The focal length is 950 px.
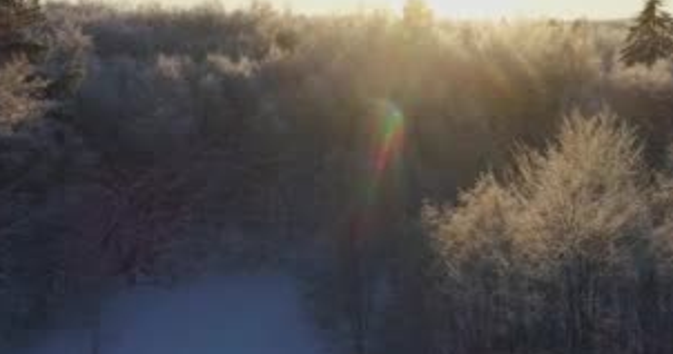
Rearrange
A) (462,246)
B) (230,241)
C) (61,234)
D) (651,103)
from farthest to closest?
1. (651,103)
2. (230,241)
3. (61,234)
4. (462,246)

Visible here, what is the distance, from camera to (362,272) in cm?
2673

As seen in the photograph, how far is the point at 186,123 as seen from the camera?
32.9 m

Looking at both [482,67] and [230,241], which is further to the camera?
[482,67]

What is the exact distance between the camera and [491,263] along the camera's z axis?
16867 millimetres

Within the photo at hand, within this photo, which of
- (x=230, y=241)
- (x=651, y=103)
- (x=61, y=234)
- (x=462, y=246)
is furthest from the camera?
(x=651, y=103)

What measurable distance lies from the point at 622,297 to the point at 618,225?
1.31 metres

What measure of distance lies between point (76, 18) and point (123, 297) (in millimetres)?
25186

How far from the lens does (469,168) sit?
118 feet

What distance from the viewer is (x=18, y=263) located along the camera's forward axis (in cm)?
2568

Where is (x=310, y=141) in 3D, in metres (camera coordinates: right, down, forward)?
(-0.96, -1.34, 35.54)

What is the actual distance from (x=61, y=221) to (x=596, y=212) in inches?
631

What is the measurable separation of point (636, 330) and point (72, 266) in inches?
657

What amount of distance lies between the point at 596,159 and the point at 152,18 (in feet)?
142

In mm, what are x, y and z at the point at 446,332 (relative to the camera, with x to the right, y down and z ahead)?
(2229, 3148, 19138)

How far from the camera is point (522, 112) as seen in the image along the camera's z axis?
4311 centimetres

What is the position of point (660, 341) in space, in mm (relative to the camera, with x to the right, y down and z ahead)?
(5564, 2828, 16212)

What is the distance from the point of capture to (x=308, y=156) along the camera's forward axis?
34.7 meters

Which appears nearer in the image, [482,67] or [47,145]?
[47,145]

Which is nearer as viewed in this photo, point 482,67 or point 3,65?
point 3,65

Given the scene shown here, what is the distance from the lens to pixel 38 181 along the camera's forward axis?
26434 mm

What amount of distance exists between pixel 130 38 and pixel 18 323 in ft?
79.9

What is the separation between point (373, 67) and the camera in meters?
41.6
